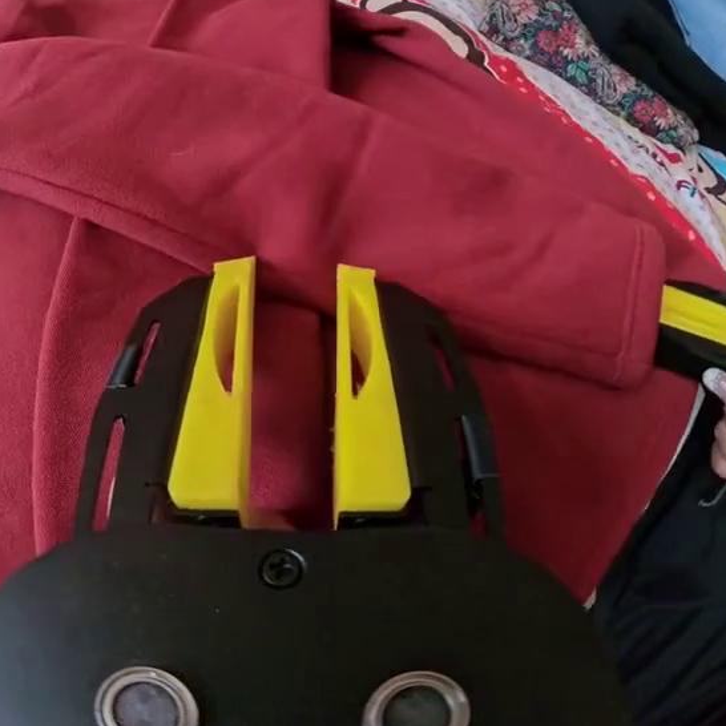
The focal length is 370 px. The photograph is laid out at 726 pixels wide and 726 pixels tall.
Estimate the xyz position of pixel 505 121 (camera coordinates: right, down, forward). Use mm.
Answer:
(111, -165, 226)

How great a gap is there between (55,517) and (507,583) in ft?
0.479

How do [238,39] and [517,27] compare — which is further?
[517,27]

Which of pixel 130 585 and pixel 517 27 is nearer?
pixel 130 585

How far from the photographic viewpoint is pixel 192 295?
100mm

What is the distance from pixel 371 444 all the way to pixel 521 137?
0.252 m

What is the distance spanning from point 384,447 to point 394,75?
279mm

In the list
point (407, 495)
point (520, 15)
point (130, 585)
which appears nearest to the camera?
point (130, 585)

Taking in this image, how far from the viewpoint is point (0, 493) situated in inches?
4.05

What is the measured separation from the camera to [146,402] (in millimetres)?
76

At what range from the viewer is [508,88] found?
0.741 feet

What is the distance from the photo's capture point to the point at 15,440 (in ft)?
0.360

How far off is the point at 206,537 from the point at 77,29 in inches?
15.58

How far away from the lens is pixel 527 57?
32.7cm

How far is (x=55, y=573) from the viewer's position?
0.140 feet

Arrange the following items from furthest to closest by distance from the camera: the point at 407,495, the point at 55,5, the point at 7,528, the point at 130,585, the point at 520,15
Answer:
the point at 520,15, the point at 55,5, the point at 7,528, the point at 407,495, the point at 130,585

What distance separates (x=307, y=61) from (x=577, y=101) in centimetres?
31.4

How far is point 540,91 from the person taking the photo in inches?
11.78

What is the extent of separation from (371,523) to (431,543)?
0.048 ft

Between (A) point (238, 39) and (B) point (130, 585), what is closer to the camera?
(B) point (130, 585)

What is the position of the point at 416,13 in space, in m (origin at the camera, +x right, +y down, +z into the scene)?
(0.078, -0.368, 0.293)

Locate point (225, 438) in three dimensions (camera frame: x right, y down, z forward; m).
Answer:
(-0.027, 0.016, 0.074)

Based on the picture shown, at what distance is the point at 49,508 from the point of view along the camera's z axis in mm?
106
